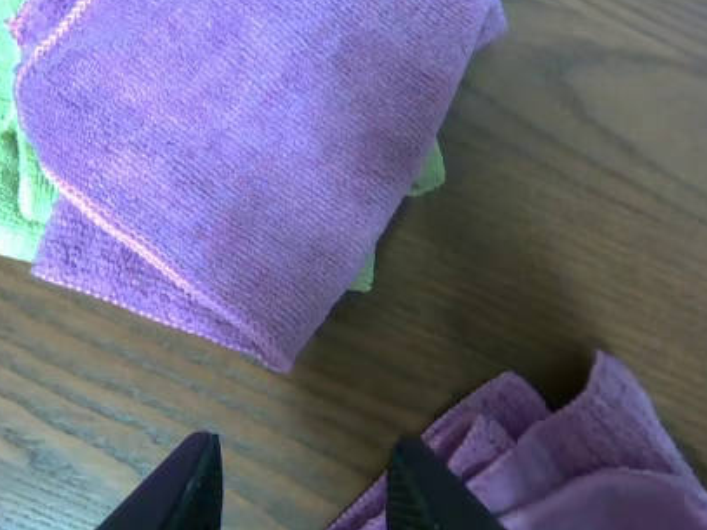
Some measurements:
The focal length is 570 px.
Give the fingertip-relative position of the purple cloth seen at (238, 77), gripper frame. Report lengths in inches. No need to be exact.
1 in to the left; 2 in up; 4 in forward
